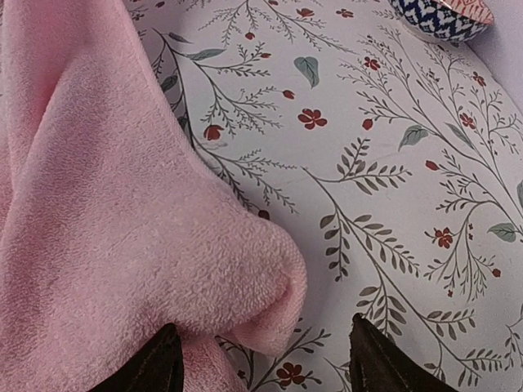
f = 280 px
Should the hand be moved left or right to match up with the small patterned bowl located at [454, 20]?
Right
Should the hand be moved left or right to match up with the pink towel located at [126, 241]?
Left
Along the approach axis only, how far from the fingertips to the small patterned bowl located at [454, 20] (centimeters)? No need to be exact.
13 cm
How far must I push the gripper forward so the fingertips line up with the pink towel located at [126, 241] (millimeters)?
35 mm
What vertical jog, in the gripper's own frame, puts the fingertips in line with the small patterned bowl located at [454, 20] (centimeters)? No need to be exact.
Up by 15 cm
